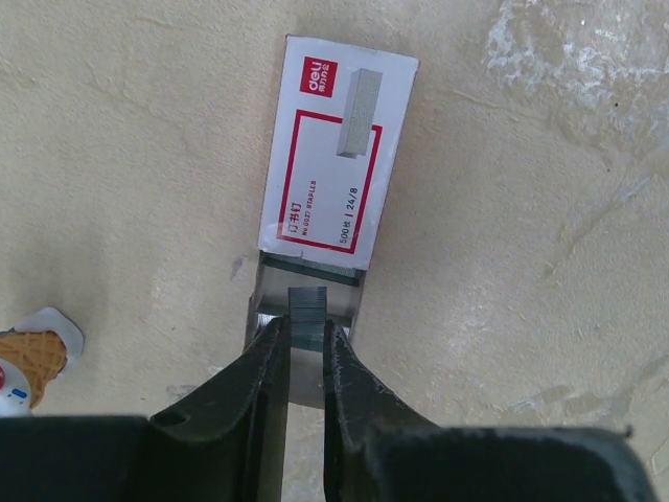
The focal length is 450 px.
How far from the camera would you say the spot at (155, 368) is, in metres?
0.188 m
More than 0.2 m between the camera and the spot at (150, 126)?
No
Where along the depth axis is the spot at (462, 380), counting from the camera, in metres?
0.178 m
Estimate how far from the lens the spot at (548, 389) is. Report lengths in metres.
0.177 m
